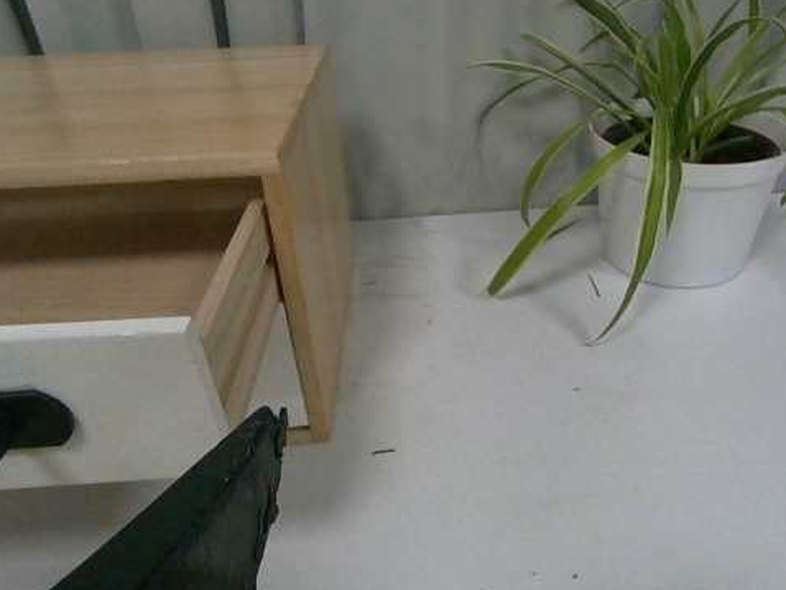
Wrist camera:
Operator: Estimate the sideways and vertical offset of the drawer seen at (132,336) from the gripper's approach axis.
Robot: 12.9 centimetres to the left, then 7.0 centimetres down
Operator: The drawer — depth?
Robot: 23.4 centimetres
